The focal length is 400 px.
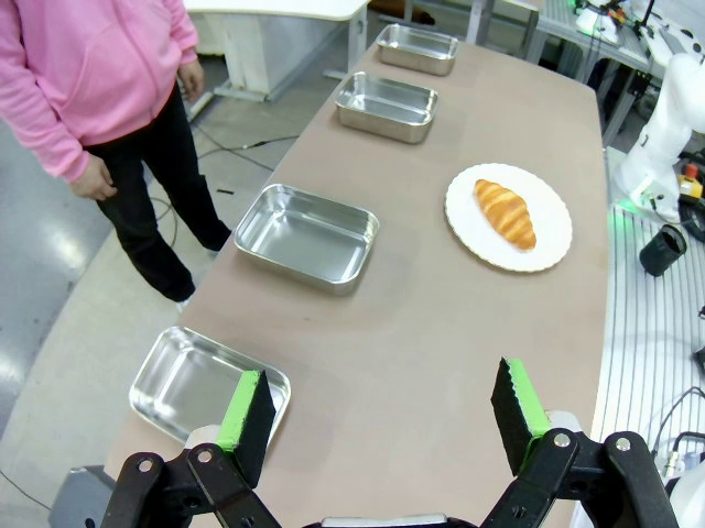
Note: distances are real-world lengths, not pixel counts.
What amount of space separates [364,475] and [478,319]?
0.262 meters

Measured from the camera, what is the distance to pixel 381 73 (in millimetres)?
837

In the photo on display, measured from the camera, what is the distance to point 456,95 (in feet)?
2.637

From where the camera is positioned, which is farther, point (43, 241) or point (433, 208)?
point (43, 241)

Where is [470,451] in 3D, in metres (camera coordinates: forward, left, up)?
(0.449, -0.148, -0.227)

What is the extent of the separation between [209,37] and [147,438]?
2.564 meters

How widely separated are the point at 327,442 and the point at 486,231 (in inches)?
15.47

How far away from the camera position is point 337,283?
0.508 metres

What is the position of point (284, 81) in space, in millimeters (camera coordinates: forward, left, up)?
(2242, 413, 1151)

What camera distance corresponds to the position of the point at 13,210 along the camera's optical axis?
176.8cm

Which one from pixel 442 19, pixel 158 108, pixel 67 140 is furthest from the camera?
pixel 442 19

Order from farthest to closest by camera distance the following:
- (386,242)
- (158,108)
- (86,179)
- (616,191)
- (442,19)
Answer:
1. (442,19)
2. (616,191)
3. (158,108)
4. (86,179)
5. (386,242)

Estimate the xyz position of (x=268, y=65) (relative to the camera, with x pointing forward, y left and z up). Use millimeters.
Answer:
(2021, 474, 1153)

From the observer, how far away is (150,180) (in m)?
1.855

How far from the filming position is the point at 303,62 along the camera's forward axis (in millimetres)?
2335

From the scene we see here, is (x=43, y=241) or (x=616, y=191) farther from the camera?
(x=43, y=241)

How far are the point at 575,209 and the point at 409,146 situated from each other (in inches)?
13.06

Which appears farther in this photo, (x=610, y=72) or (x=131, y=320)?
(x=610, y=72)

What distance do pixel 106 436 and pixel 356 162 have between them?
139.0 centimetres

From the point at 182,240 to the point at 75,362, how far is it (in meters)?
0.732

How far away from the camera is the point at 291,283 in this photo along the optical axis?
56.3 cm

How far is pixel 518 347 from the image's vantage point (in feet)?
1.706

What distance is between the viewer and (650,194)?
81.2cm
